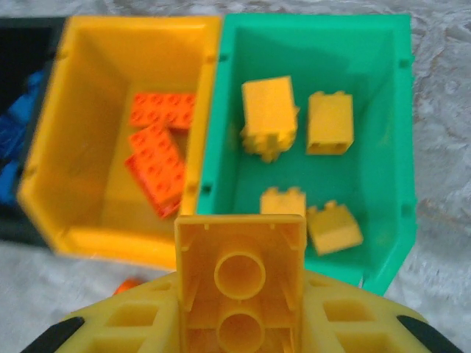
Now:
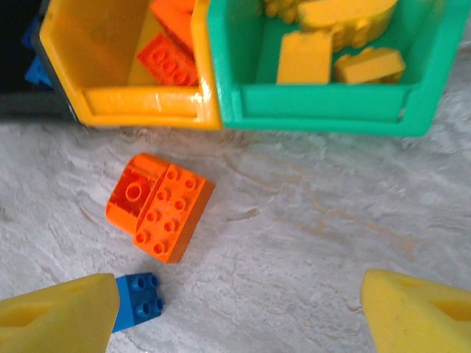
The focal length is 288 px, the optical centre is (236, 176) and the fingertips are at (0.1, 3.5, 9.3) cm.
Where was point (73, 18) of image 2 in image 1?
[53, 164]
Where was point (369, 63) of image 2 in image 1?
[334, 235]
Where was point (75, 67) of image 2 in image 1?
[55, 210]
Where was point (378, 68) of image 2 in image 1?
[342, 240]
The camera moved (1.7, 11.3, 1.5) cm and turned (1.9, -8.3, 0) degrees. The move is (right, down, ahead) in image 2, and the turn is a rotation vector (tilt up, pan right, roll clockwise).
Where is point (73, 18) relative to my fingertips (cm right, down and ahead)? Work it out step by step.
Match in image 1: (53, 164)
Lens distortion: small
Without the rotation = (53, 164) rotated by (-1.9, 8.3, 0) degrees = (107, 174)
Disparity in y = 174 - 18 = 156 px
Pixels from centre = 174 - 176 = -2 px
Depth = (focal length × move down - pixels from centre × move ahead) / disparity = (288 × 11.3 - (-2) × 1.5) / 156 = (3254.4 - (-3)) / 156 = 3257.4 / 156 = 20.9 cm
Right of the camera ≈ -12.0 cm
Down from the camera ≈ -11.7 cm
Offset = (right, down, depth) - fingertips = (-12.0, -11.7, 20.9) - (0.1, 3.5, 9.3) = (-12.1, -15.2, 11.6) cm
Between the fingers? no
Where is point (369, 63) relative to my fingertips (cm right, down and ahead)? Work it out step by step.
Match in image 1: (334, 235)
Lens distortion: small
Without the rotation = (334, 235) rotated by (-1.9, 8.3, 0) degrees = (384, 249)
Disparity in y = 249 - 63 = 186 px
Pixels from centre = 249 - 176 = 73 px
Depth = (focal length × move down - pixels from centre × move ahead) / disparity = (288 × 11.3 - 73 × 1.5) / 186 = (3254.4 - 109.5) / 186 = 3144.9 / 186 = 16.9 cm
Right of the camera = (x - centre x) × depth / focal length = (369 - 236) × 16.9 / 288 = 7.8 cm
Down from the camera = (y - centre y) × depth / focal length = (63 - 176) × 16.9 / 288 = -6.6 cm
Offset = (right, down, depth) - fingertips = (7.8, -6.6, 16.9) - (0.1, 3.5, 9.3) = (7.7, -10.1, 7.6) cm
Between the fingers? no
